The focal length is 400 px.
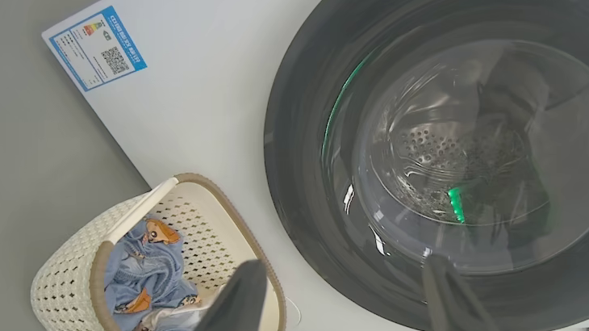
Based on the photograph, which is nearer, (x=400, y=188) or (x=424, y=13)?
(x=424, y=13)

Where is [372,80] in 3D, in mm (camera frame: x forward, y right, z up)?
(399, 76, 84)

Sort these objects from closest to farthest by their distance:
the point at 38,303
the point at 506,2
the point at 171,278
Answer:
the point at 506,2 < the point at 38,303 < the point at 171,278

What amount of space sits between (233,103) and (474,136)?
280mm

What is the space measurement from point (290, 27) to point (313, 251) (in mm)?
266

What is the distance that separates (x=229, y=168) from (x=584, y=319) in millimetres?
488

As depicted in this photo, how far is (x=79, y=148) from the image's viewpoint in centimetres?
53.2

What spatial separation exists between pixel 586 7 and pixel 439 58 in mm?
131

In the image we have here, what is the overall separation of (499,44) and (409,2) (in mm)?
102

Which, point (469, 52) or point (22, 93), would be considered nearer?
point (469, 52)

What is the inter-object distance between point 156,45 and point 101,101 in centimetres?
11.6

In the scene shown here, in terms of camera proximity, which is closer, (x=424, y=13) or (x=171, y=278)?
(x=424, y=13)

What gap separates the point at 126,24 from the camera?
458 mm

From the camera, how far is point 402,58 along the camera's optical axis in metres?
0.383

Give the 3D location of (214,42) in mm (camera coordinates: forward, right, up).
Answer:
(438, -82, 126)

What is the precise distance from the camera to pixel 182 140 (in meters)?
0.519

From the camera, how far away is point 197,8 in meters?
0.426

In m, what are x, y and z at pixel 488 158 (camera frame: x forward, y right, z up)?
(0.460, 0.232, 0.009)

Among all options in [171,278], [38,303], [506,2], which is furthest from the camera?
[171,278]

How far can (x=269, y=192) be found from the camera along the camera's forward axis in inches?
20.65

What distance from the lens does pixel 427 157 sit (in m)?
0.484

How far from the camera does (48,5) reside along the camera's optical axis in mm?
537

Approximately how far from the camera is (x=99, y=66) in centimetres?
49.4
